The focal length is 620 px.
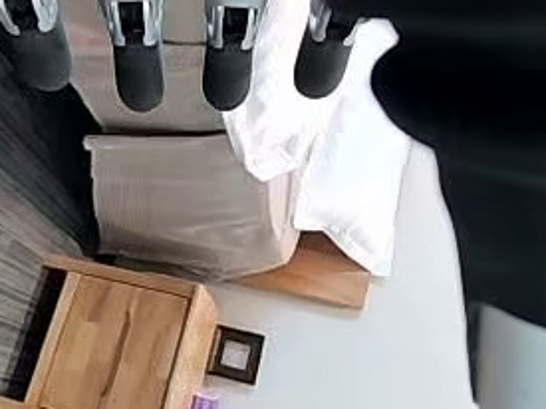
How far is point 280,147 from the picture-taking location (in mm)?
899

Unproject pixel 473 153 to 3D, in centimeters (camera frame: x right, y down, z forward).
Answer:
(2.6, -0.7, 8.5)

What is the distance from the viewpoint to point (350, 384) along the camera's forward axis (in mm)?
1493

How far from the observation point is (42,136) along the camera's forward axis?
1269 mm

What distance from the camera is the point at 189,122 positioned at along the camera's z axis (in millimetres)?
1058

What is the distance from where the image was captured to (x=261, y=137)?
869 mm

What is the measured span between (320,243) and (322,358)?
0.288 meters

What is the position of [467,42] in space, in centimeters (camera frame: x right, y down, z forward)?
(2.2, -1.9, 7.5)

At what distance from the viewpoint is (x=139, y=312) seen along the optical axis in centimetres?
131.4

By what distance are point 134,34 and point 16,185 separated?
1147 millimetres

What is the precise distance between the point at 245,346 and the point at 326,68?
142.1cm

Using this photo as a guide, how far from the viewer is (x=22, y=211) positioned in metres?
1.242

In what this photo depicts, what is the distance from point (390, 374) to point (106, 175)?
32.15 inches

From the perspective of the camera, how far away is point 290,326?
155.0 cm

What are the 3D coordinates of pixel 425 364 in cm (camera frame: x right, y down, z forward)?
(36.3, 38.5, 150.4)

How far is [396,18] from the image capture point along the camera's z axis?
0.078 m
